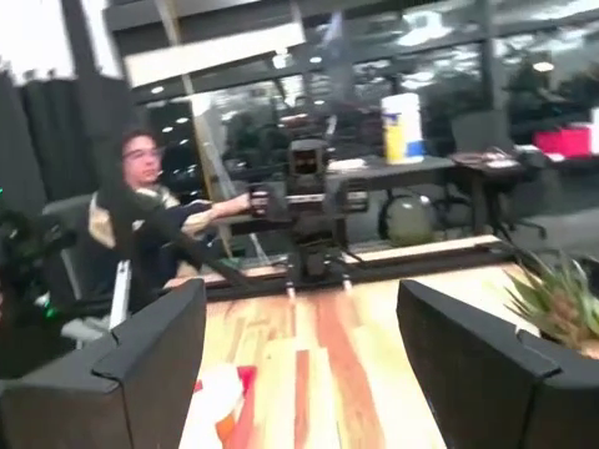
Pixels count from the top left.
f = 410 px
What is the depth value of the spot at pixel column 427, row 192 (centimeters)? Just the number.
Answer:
377
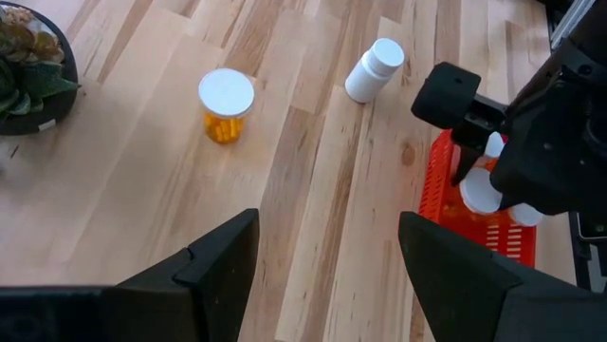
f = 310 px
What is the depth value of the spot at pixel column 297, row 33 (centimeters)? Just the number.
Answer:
38
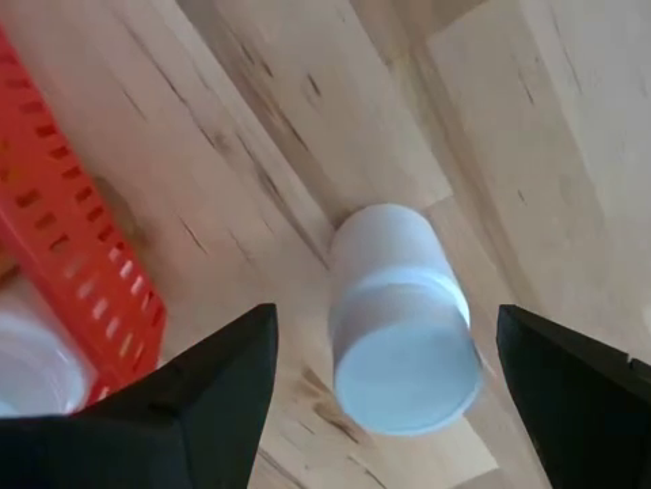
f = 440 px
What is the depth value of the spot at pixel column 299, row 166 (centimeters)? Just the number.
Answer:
15
